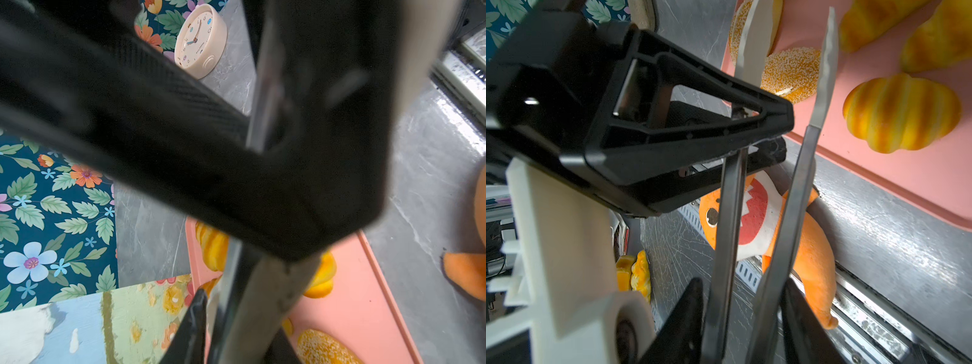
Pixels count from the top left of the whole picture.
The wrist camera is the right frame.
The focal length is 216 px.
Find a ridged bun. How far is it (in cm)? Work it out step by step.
Pixel: (901, 113)
Edge pixels: (895, 75), (911, 150)
Size in pixels = √((911 − 895)² + (150 − 75)²) = 77 px
Real size ≈ 6.6 cm
Distance = focal length × real size ÷ size in pixels = 216 × 6.6 ÷ 77 = 18.5 cm
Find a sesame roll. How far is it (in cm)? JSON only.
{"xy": [792, 72], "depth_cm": 24.6}
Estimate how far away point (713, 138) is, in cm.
8.9
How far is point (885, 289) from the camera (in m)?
0.25
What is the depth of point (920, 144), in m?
0.19
